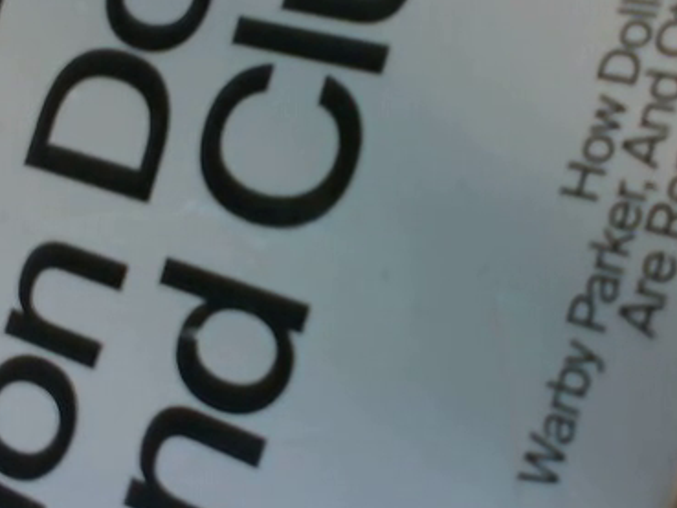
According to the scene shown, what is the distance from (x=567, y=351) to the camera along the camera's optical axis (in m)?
0.11

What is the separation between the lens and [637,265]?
11.1 centimetres

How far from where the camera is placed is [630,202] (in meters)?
0.11

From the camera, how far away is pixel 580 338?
0.11 m

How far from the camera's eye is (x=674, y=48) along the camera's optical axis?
0.11m

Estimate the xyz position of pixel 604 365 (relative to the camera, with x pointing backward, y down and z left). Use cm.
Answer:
(-11.1, 1.1, -2.7)

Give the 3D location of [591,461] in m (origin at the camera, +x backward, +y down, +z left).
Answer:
(-0.111, 0.021, -0.025)

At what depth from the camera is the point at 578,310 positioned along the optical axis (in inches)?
4.44

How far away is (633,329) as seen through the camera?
0.363 feet

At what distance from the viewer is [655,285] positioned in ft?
0.36

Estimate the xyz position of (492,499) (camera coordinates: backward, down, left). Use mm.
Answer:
(-114, 25, -16)

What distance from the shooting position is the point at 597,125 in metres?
0.11
